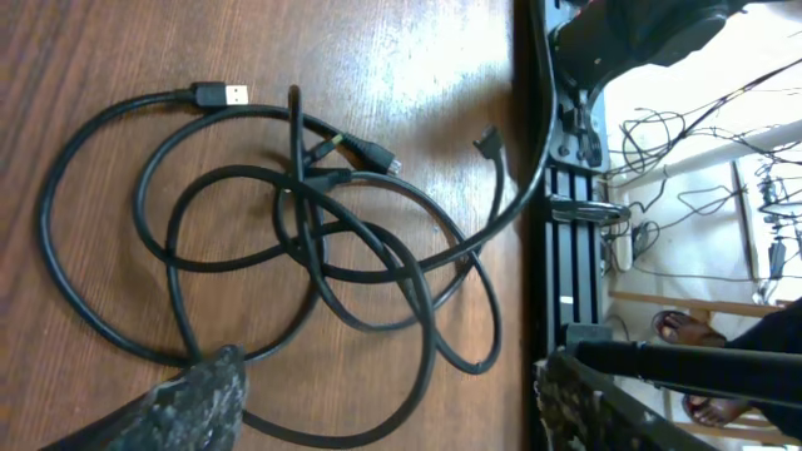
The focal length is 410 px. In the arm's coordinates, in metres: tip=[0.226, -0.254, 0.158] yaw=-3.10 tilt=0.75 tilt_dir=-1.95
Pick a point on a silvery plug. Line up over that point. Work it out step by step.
Silvery plug: pixel (224, 93)
Going straight down, the gripper lands at: (299, 335)
Error right in the image ≈ -0.058 m
Error up in the image ≈ 0.148 m
Image right, in the arm's axes = (cos(yaw), sin(yaw)) = (cos(-3.10), sin(-3.10)) = (-0.999, -0.042)
Image up, in the arm's axes = (-sin(yaw), cos(yaw)) = (0.042, -0.999)
Move = error right · image right + error up · image up = -0.058 · (-0.999, -0.042) + 0.148 · (0.042, -0.999) = (0.064, -0.145) m
New position = tip + move = (0.226, -0.254) + (0.064, -0.145) = (0.290, -0.399) m
Length of the move = √(0.064² + (-0.145)²) = 0.158 m
Already lined up (within 0.02 m)? 0.158 ≥ 0.02, so no
